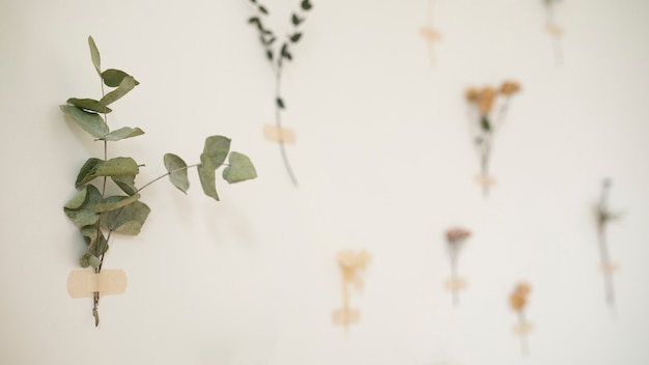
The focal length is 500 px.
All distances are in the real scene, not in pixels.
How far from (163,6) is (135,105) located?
0.67 feet

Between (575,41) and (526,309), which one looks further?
(575,41)

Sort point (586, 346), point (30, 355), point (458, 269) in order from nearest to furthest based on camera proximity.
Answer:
point (30, 355), point (458, 269), point (586, 346)

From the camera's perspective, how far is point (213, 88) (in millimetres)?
983

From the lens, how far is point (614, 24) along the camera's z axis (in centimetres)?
195

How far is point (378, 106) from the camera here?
1.28 m

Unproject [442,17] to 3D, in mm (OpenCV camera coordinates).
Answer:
(347, -488, 1479)

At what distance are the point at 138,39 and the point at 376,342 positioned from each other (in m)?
0.81

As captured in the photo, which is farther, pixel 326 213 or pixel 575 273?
pixel 575 273

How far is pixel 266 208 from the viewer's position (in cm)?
103

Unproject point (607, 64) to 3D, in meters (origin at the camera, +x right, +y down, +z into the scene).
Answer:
(1.07, -0.45, 1.90)

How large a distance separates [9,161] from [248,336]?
19.9 inches

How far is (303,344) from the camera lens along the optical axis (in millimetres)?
1035

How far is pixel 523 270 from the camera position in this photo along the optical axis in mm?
1515

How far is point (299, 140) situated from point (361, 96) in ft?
0.76

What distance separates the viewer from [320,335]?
1066mm

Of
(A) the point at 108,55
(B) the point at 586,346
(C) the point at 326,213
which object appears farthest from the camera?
(B) the point at 586,346

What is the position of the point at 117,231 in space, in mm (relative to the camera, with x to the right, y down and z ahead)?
(-335, 80, 812)

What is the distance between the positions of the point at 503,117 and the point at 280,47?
813 mm

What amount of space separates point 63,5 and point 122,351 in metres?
0.56

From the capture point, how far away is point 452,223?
54.4 inches

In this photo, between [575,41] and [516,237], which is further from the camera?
[575,41]

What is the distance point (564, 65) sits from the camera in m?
1.78
